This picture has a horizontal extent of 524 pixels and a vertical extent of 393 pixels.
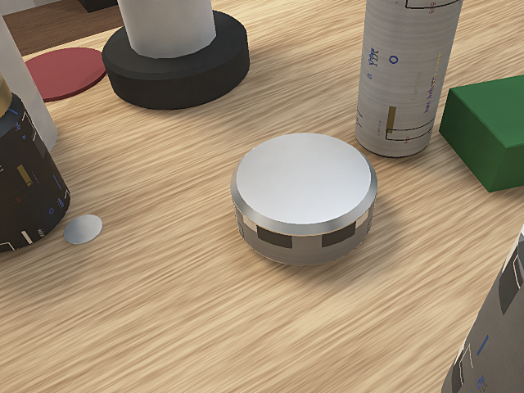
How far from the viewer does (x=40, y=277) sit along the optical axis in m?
0.266

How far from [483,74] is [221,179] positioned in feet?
0.798

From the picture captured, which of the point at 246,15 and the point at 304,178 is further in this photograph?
the point at 246,15

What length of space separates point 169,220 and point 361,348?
14.1cm

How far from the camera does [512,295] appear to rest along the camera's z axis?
0.404 feet

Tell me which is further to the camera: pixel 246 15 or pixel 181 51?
pixel 246 15

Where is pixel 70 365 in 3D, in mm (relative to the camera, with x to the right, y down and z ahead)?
(-96, 84, 225)

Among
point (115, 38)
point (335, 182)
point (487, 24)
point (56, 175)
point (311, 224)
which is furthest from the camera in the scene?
point (487, 24)

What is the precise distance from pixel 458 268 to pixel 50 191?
0.243m

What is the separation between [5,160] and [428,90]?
0.245 meters

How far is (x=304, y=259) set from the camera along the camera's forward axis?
24.8 cm

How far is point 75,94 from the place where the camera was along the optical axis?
406 millimetres

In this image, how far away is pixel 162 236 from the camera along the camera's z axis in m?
0.281

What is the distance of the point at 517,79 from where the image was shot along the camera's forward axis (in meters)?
0.307

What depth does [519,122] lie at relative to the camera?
10.78 inches

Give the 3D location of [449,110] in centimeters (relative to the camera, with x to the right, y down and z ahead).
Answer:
(12.9, -5.9, 31.2)

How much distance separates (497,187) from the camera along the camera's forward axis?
0.930 ft

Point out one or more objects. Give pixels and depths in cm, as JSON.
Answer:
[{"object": "coin", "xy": [83, 229], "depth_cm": 28.7}]
